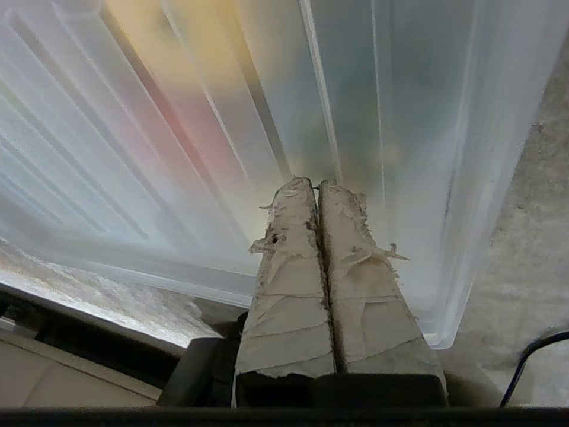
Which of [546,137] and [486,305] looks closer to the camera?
[546,137]

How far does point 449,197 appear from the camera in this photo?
0.627 feet

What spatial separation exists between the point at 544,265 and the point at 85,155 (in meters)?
0.305

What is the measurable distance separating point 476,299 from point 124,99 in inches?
10.28

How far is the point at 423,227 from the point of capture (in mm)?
214

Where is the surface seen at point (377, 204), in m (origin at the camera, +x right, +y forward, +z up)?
(0.051, 0.211, 0.005)

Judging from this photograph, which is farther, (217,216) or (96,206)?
(96,206)

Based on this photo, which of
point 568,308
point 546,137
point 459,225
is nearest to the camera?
point 546,137

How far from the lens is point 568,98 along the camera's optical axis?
0.136 metres

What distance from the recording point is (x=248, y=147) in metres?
0.211

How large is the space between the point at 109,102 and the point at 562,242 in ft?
0.847

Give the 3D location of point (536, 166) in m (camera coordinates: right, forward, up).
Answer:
(0.108, 0.163, 0.020)

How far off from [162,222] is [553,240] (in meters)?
0.274

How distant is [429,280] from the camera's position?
0.829ft

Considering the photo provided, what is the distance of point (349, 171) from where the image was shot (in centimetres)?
20.0

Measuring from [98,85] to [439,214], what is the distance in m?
0.199

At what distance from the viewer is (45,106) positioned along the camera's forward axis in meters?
0.245

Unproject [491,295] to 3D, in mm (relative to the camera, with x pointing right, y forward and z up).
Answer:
(138, 255, -55)

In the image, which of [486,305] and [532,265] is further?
[486,305]

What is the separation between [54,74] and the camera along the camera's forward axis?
21.7 centimetres

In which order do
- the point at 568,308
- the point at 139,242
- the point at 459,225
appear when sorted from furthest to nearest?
the point at 139,242, the point at 568,308, the point at 459,225

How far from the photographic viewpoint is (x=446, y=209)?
19.8 centimetres

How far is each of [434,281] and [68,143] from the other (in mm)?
270
